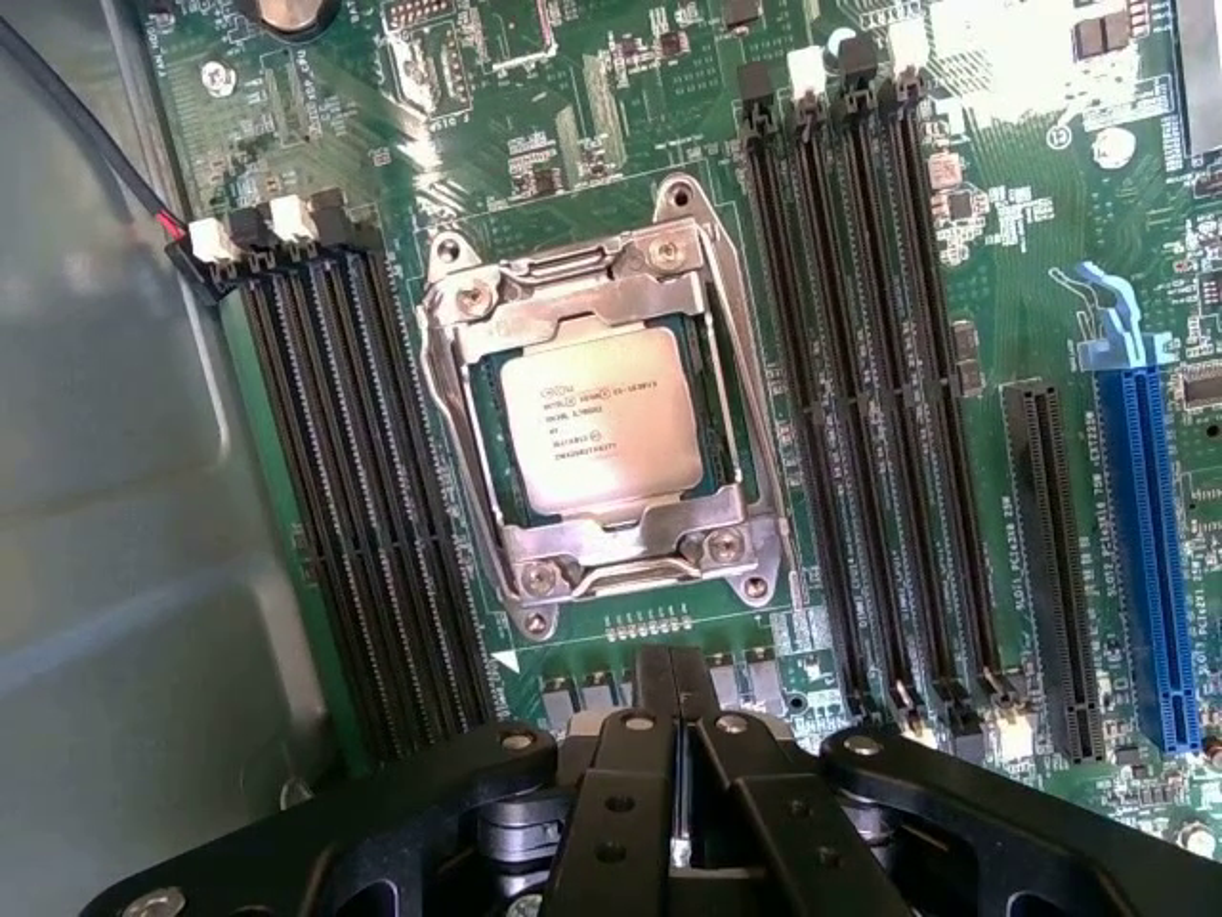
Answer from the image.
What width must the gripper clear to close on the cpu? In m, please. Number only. 0.044
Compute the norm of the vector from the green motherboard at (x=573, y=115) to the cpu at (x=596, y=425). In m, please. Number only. 0.072
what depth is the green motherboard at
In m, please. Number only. 0.175
